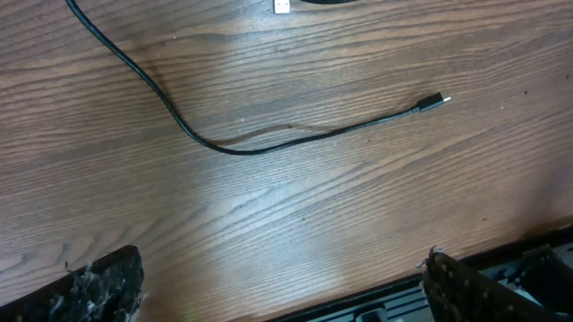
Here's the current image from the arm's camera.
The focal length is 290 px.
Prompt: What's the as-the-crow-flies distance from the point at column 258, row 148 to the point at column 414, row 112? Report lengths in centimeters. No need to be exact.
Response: 17 centimeters

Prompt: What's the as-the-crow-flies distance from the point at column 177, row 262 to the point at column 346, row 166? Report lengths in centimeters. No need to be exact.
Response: 22 centimeters

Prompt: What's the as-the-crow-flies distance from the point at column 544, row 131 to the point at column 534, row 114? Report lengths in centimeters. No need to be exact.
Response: 3 centimeters

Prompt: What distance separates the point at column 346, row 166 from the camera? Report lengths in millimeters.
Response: The point at column 346, row 166 sits about 316 millimeters away.

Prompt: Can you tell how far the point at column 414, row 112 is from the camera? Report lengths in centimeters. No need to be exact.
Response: 30 centimeters, roughly.

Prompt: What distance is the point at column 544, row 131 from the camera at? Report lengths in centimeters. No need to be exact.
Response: About 35 centimeters from the camera.

